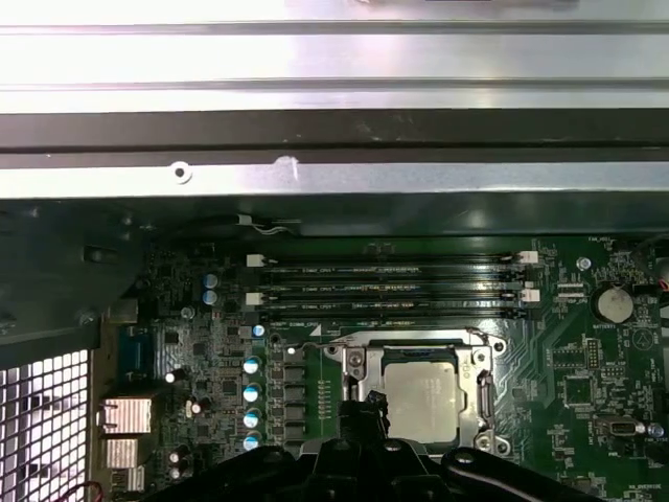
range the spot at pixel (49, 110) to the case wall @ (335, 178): 25.9 cm
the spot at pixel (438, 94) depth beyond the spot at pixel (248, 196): 18.4 cm
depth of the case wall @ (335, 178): 9.1 cm
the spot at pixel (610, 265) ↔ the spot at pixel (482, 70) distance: 14.9 cm
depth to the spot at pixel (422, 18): 27.8 cm
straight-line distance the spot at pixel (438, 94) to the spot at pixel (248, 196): 22.6 cm
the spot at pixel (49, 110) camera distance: 26.0 cm
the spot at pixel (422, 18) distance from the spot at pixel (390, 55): 3.5 cm
